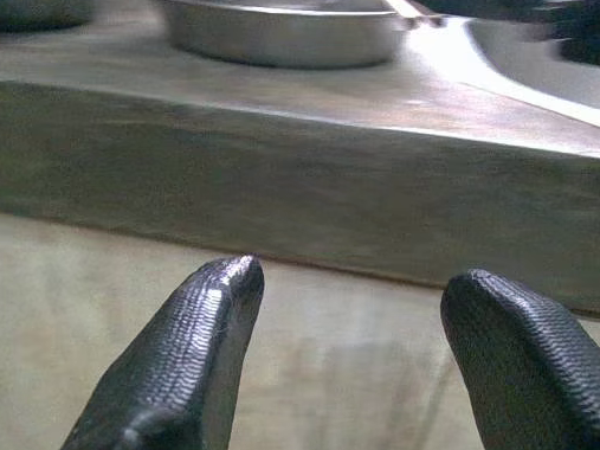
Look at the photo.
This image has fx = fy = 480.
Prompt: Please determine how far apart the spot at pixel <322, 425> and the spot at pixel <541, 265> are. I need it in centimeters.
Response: 20.9 cm

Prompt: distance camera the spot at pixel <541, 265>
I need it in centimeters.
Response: 21.7 cm

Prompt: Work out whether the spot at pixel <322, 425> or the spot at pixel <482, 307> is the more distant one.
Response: the spot at pixel <322, 425>

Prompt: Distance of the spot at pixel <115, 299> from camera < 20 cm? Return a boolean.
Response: false

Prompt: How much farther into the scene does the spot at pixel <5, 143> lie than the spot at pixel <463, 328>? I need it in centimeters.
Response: 15.4 cm

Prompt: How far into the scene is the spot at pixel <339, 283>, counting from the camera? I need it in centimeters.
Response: 27.0 cm

